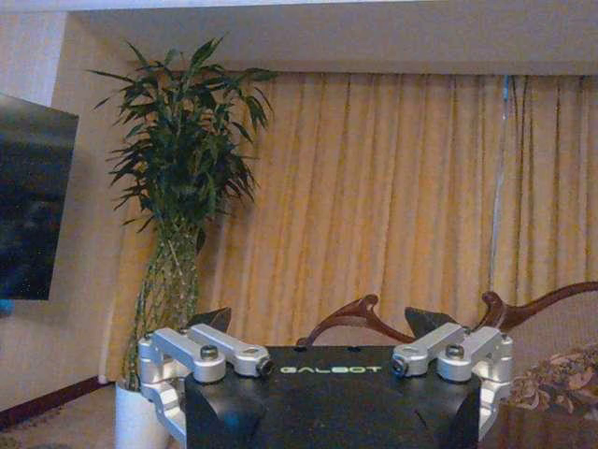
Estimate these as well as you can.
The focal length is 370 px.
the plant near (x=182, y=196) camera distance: 184 centimetres
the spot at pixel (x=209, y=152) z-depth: 186 centimetres
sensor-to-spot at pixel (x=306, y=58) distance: 230 centimetres
